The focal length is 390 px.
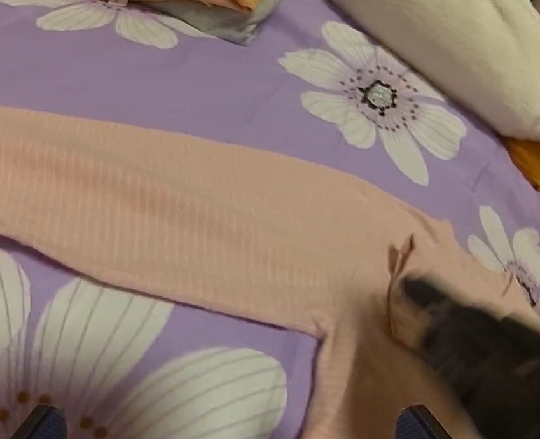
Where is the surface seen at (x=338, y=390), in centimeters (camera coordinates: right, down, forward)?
(4.0, 9.3, 20.0)

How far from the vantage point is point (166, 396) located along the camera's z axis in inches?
6.23

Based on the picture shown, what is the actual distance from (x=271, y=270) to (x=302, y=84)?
24.8 centimetres

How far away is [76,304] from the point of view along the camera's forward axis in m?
0.164

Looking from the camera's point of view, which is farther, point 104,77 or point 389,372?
point 104,77

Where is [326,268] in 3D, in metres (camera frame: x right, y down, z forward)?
(0.037, 0.031, 0.253)

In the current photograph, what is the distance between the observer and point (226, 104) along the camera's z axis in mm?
320

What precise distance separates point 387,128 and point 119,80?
29.8cm

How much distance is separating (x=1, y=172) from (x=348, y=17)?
0.452m

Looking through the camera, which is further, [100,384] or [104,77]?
[104,77]

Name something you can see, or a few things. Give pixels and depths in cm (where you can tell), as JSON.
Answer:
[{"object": "purple flowered bedspread", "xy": [120, 69], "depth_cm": 28.7}, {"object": "cuff", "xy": [404, 275]}]

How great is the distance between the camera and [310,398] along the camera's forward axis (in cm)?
19.2

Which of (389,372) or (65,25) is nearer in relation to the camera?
(389,372)

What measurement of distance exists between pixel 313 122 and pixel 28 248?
0.274 metres

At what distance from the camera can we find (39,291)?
0.158m

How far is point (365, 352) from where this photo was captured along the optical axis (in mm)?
225

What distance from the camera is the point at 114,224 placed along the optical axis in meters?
0.199

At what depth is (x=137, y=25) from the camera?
34.1 centimetres
